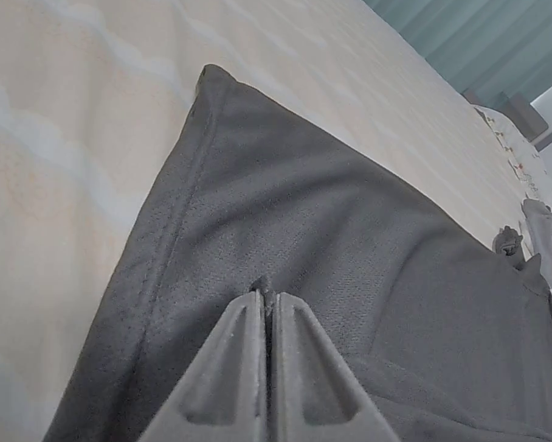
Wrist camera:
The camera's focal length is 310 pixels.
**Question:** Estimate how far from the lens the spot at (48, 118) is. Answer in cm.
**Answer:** 10.4 centimetres

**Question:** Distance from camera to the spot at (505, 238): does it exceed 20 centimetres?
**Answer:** yes

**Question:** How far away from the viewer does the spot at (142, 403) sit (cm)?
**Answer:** 8.6 centimetres

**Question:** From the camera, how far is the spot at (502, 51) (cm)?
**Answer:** 129.9 centimetres

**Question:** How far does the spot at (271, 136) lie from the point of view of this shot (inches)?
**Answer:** 6.9 inches

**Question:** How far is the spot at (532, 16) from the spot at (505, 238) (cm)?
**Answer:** 156.8 centimetres

